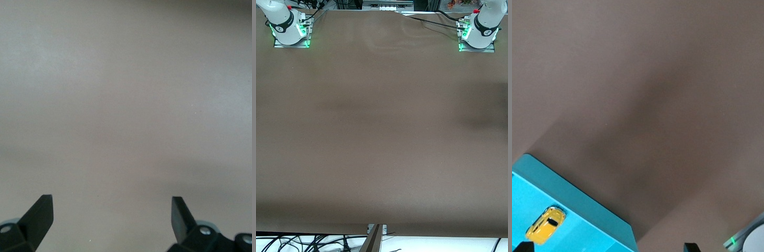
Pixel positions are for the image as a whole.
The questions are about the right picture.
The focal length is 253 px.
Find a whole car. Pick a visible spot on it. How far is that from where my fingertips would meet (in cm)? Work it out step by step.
Where the fingertips would meet: pixel (610, 247), depth: about 16.4 cm
Whole car: pixel (546, 225), depth: about 53.3 cm
Ahead = object depth - fingertip depth = 53.3 - 16.4 = 36.9 cm
Right of the fingertips: about -15.9 cm
Down from the fingertips: about 9.3 cm
Straight-line distance = sqrt(ahead^2 + right^2 + down^2) = sqrt(36.9^2 + (-15.9)^2 + 9.3^2) = 41.2 cm
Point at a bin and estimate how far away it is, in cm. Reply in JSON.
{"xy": [605, 217], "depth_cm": 53.3}
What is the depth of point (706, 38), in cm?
45.6
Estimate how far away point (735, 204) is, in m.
0.611
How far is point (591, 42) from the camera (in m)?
0.441
